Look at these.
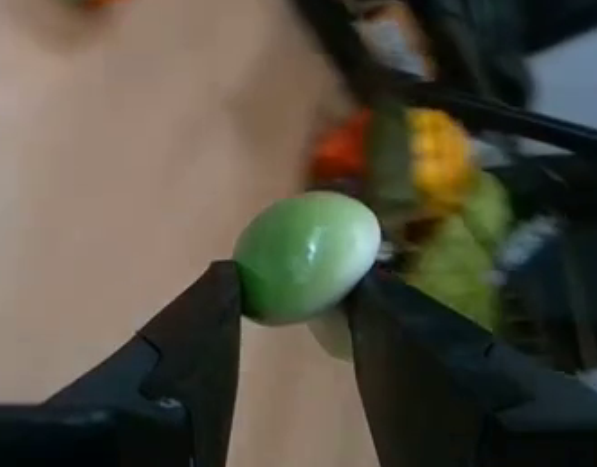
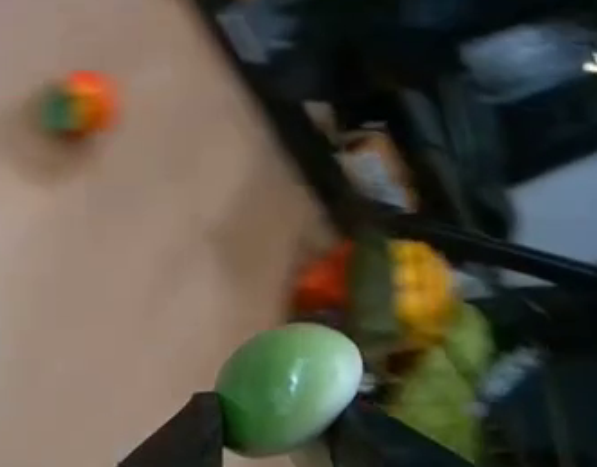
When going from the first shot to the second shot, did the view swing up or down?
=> Up
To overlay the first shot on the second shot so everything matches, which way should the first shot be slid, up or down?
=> Down
